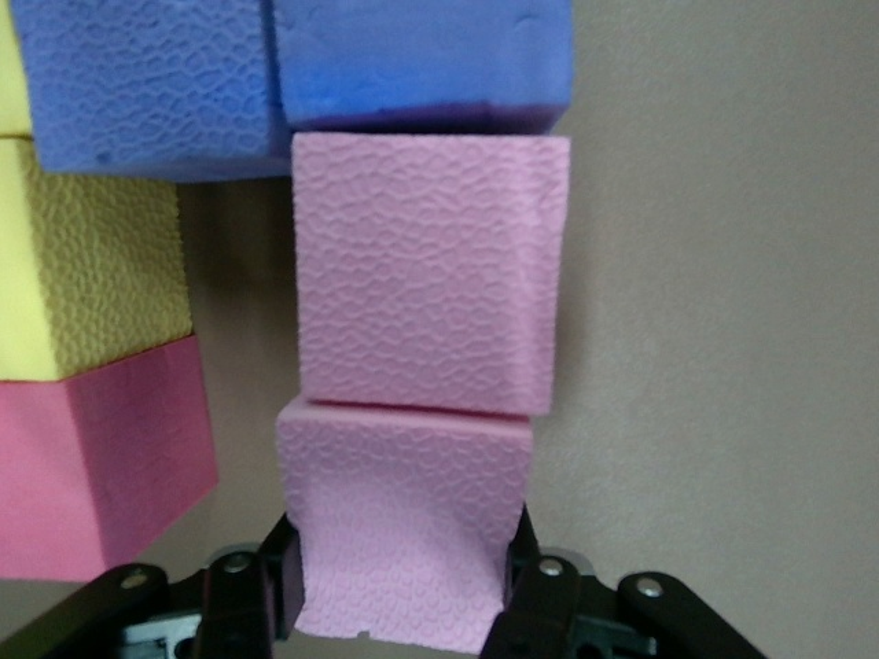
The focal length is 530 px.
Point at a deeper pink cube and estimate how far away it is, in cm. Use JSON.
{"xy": [89, 459], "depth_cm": 14.3}
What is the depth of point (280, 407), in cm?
19.4
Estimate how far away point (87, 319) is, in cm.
14.5
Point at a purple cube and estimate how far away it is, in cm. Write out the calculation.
Location: (418, 62)
Edge pixels: (278, 67), (572, 67)
Size in the image = 572 - 278 = 294 px
Real size: about 6.1 cm
Depth = focal length * real size / size in the image = 530 * 6.1 / 294 = 11.0 cm
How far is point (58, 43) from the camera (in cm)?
11.7
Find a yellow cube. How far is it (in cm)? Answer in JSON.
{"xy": [83, 261], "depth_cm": 14.4}
